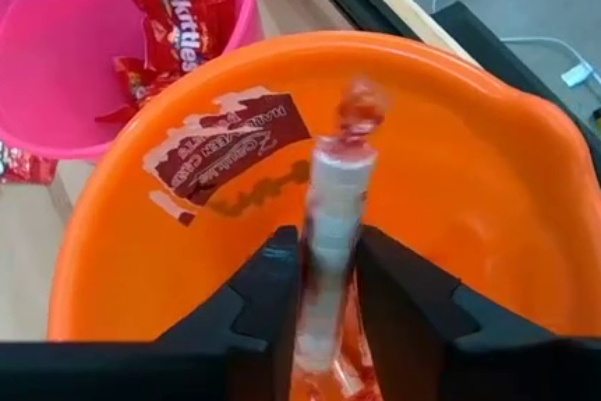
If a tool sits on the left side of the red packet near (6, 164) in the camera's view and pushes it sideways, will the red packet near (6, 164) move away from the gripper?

No.

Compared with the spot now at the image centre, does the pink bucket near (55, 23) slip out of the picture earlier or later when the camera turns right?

Earlier.

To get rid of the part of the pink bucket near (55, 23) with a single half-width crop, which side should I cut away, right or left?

Left.

